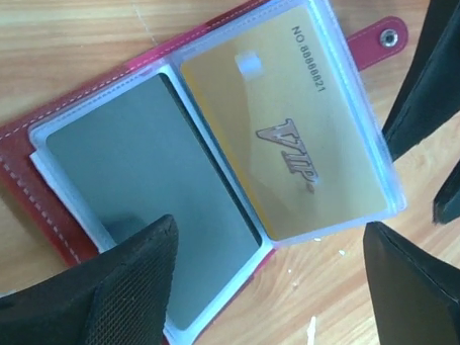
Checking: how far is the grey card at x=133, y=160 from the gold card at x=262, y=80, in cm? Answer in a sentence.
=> The Euclidean distance from the grey card at x=133, y=160 to the gold card at x=262, y=80 measures 5.4 centimeters.
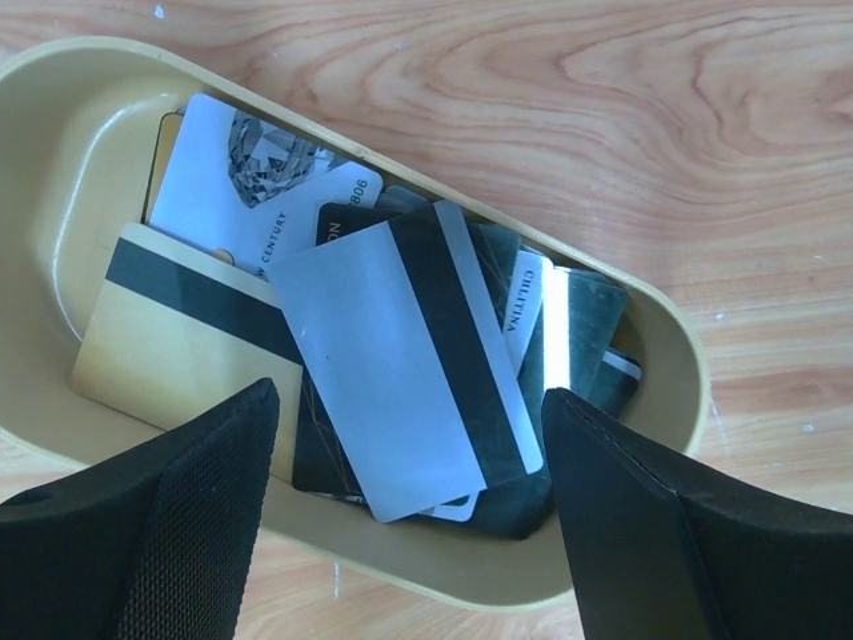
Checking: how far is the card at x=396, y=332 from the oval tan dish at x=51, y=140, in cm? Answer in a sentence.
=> The Euclidean distance from the card at x=396, y=332 to the oval tan dish at x=51, y=140 measures 10.9 centimeters.
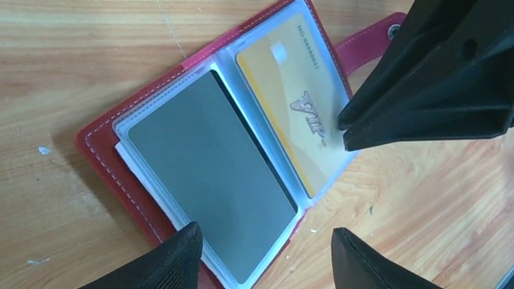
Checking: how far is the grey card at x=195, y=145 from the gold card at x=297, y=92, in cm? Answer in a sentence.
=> The Euclidean distance from the grey card at x=195, y=145 to the gold card at x=297, y=92 measures 6.7 centimeters.
